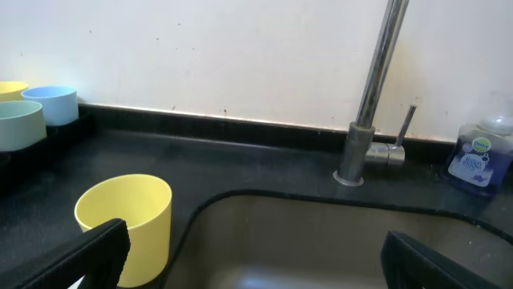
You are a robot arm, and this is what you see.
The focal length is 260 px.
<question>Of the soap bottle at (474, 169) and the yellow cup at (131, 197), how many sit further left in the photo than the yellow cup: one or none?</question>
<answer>none</answer>
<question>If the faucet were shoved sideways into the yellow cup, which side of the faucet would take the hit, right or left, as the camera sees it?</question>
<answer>left</answer>
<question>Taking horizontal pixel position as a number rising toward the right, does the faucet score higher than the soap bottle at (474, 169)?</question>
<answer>no</answer>
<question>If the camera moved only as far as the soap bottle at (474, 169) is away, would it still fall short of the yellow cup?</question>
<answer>no</answer>
